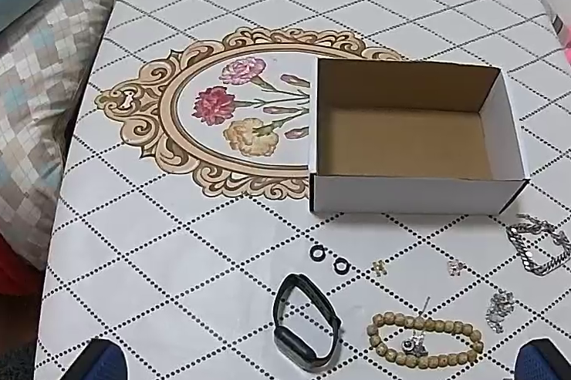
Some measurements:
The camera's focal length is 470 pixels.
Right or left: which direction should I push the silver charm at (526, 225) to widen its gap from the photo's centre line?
right
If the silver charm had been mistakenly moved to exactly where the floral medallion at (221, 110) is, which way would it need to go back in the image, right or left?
right
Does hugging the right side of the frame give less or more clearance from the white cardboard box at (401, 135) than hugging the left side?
less
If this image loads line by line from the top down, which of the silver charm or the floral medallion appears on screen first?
the floral medallion
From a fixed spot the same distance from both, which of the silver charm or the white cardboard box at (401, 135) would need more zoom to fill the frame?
the silver charm
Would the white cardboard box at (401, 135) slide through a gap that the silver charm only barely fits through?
no
